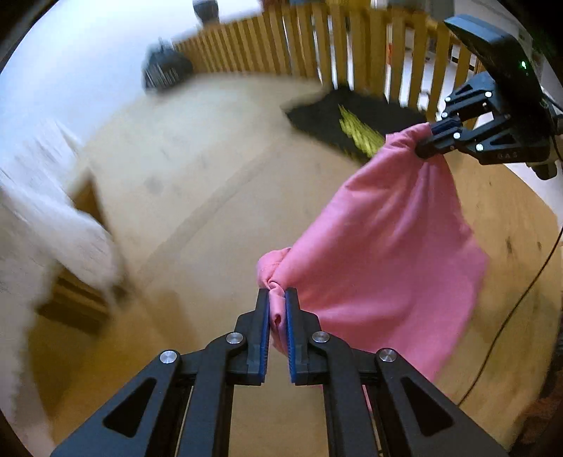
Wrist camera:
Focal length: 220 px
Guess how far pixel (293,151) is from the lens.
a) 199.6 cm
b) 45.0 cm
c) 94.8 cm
b) 45.0 cm
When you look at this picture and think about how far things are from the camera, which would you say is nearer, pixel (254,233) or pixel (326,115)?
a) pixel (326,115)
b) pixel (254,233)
b) pixel (254,233)
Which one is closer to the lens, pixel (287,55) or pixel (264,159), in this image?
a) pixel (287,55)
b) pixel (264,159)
b) pixel (264,159)
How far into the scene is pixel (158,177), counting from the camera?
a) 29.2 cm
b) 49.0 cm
b) 49.0 cm
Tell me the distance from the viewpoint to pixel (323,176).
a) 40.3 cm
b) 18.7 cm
a) 40.3 cm
